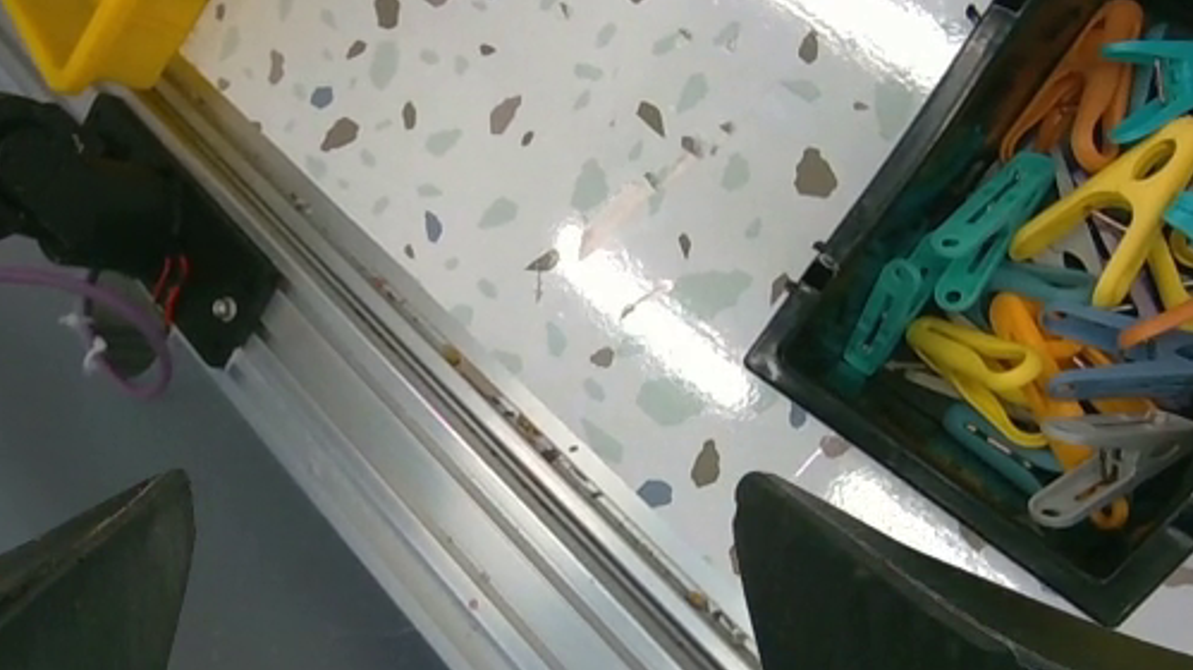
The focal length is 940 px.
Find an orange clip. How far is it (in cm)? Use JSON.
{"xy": [1086, 94], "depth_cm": 28.1}
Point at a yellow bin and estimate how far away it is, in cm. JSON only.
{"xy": [99, 17], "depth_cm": 50.5}
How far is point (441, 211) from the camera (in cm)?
45.3
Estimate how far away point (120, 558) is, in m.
0.117
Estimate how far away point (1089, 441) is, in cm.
25.3
